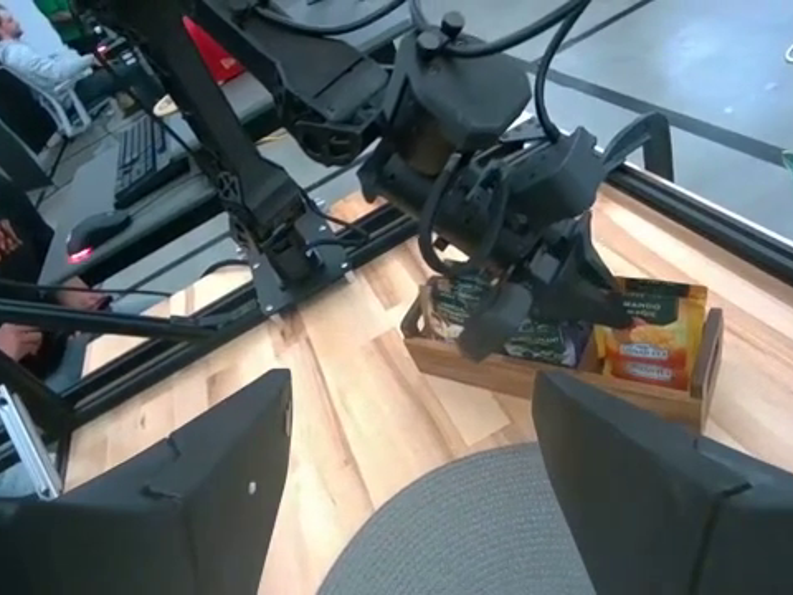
Along the approach axis only, how far from the fingertips to the wooden tray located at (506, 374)? Reply in plain English. -> Moving straight along its axis, the tool tip reaches the level of the wooden tray after 11.8 inches.
how far left-right is the wooden tray relative to the hand
Reply in plain English. -> I need to move sideways to line up with the wooden tray, and the move is 4.1 inches right.
